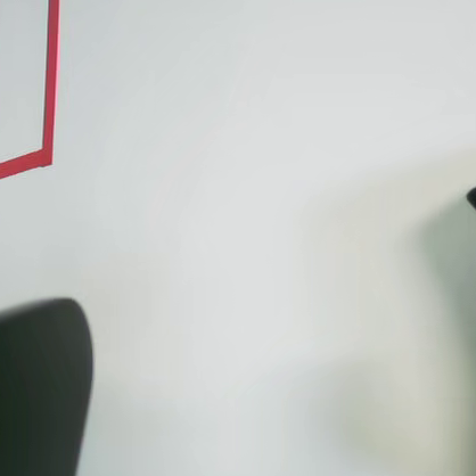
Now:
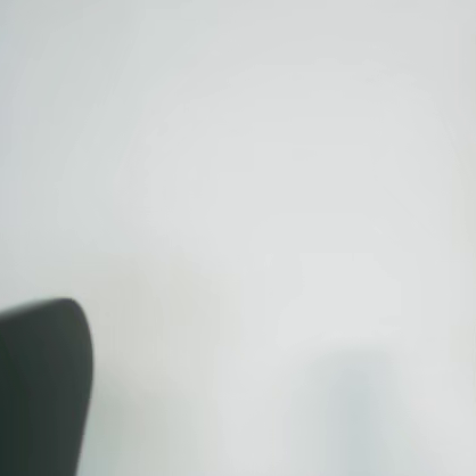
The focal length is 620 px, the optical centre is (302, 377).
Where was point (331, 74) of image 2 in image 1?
[382, 115]
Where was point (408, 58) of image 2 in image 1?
[453, 102]
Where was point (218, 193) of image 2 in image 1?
[273, 220]
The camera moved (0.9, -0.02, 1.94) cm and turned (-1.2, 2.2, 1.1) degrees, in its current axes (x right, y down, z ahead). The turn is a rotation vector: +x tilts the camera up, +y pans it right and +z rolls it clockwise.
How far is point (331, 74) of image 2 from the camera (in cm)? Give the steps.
Same point in image 1: (382, 115)
Lens distortion: small
Corrected for the turn = (382, 115) rotated by (1.2, -2.2, -1.1) degrees = (353, 99)
Disparity in y = 99 - 74 = 25 px
Pixels from centre = 99 - 377 = -278 px
Depth = (focal length × move down - pixels from centre × move ahead) / disparity = (620 × (-0.02) - (-278) × 1.94) / 25 = (-12.4 - (-539.32)) / 25 = 526.92 / 25 = 21.1 cm
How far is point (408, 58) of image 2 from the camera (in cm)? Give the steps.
Same point in image 1: (453, 102)
Lens distortion: small
Corrected for the turn = (453, 102) rotated by (1.2, -2.2, -1.1) degrees = (424, 86)
Disparity in y = 86 - 58 = 28 px
Pixels from centre = 86 - 377 = -291 px
Depth = (focal length × move down - pixels from centre × move ahead) / disparity = (620 × (-0.02) - (-291) × 1.94) / 28 = (-12.4 - (-564.54)) / 28 = 552.14 / 28 = 19.7 cm
